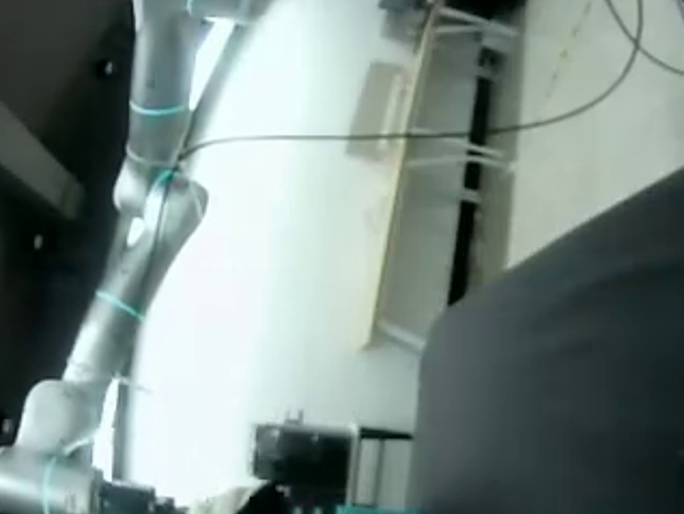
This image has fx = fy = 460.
(1) At what distance from the camera does the surface at (540, 491) appear? Roughly is fine. Reply in plain English.
Solution: The camera is 35cm from the surface at (540, 491).
(2) At what distance from the camera does the surface at (659, 175) appear? Roughly is fine. Reply in plain English.
Solution: The camera is 131cm from the surface at (659, 175).
(3) At what distance from the camera does the surface at (633, 433) appear? Roughly is fine. Reply in plain English.
Solution: The camera is 25cm from the surface at (633, 433).
(4) At what distance from the camera does the surface at (502, 205) appear? Roughly is fine. Reply in plain English.
Solution: The camera is 297cm from the surface at (502, 205).
(5) At what distance from the camera does the surface at (349, 482) appear? Roughly is fine. Reply in plain English.
Solution: The camera is 255cm from the surface at (349, 482).
